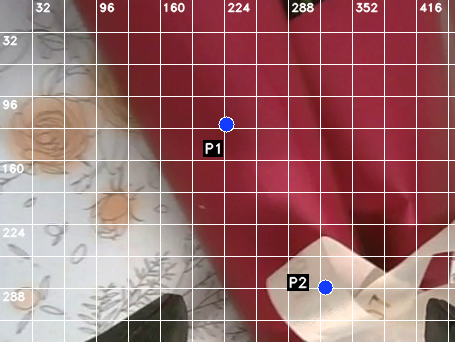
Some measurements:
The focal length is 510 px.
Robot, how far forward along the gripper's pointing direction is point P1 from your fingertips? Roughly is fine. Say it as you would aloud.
Six centimetres
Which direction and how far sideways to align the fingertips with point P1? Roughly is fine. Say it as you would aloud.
Left three centimetres
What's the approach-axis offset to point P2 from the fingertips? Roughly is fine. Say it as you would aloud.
Two centimetres
